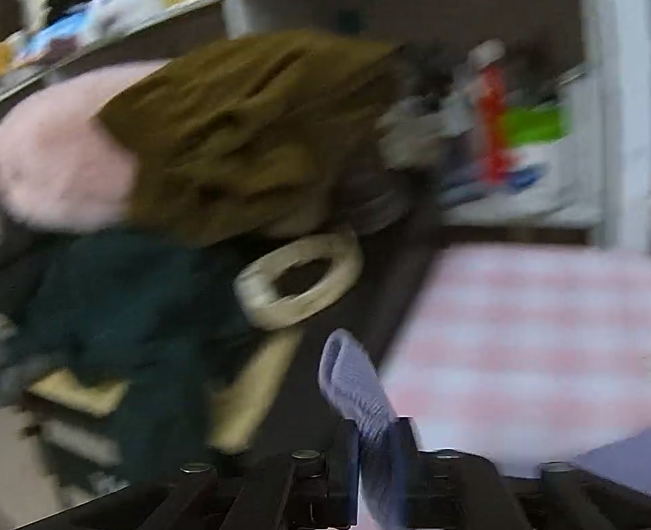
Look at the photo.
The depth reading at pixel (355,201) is 42.4 cm.
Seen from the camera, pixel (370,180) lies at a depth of 42.6 cm.
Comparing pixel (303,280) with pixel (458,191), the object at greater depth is pixel (458,191).
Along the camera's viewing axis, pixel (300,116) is 39.2 cm out.
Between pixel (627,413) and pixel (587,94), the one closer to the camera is pixel (627,413).
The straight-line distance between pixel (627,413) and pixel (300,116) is 31.9 cm.
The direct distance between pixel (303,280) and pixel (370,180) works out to 10.5 cm.
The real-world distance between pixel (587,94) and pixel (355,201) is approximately 24.7 cm.
